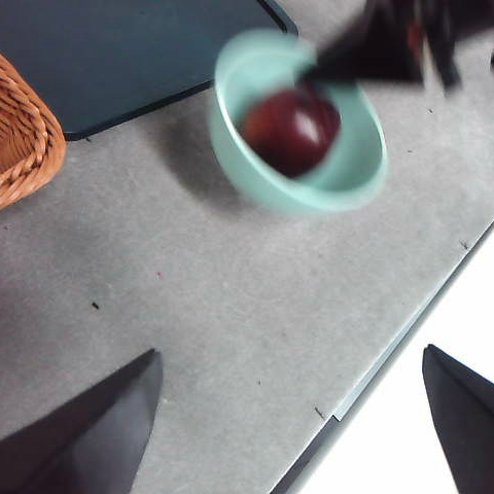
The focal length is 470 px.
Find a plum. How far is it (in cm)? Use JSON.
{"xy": [292, 130], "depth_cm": 30.4}
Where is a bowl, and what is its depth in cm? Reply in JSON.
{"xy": [301, 199], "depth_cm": 29.5}
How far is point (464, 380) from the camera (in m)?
0.099
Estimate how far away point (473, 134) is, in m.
0.519
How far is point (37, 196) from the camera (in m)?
0.299
